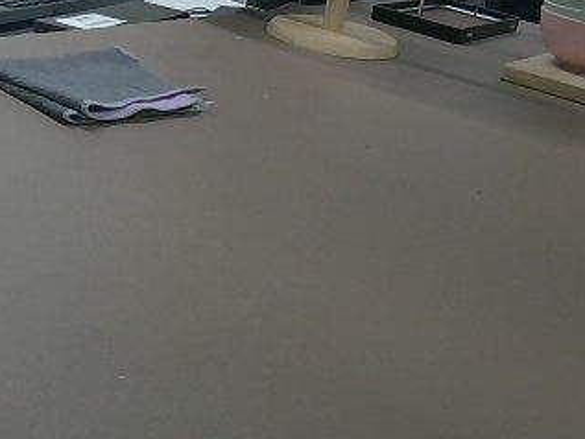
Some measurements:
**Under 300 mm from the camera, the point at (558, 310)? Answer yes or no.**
No

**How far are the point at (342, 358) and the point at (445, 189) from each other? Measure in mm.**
About 238 mm, straight-line.

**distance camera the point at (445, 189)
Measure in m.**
I'd estimate 0.573 m.

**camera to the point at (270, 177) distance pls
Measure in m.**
The point at (270, 177) sits about 0.542 m away.

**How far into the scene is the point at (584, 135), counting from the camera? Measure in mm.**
Roughly 759 mm from the viewpoint.

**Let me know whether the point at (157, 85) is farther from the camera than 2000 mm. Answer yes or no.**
No

